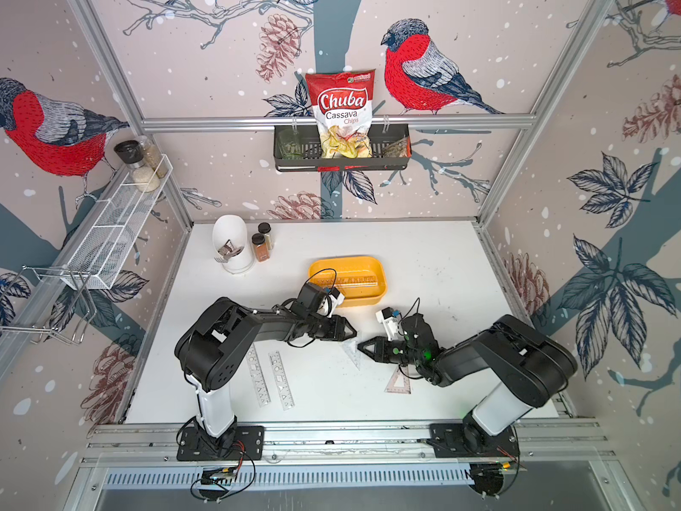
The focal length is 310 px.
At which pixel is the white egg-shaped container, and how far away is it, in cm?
(230, 233), 101.9 cm
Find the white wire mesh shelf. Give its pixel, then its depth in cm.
(119, 218), 80.7 cm
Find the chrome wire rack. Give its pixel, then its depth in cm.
(45, 302), 59.8 cm
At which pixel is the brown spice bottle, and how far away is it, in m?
(262, 248), 1.058 m
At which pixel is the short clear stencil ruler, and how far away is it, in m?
(283, 387), 0.837 m
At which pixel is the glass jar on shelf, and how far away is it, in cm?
(152, 155), 86.3 cm
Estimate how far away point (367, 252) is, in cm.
111.8
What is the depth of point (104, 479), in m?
0.709
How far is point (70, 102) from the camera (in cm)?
71.8
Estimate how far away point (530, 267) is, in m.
1.003
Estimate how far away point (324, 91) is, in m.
0.806
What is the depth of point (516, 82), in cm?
89.0
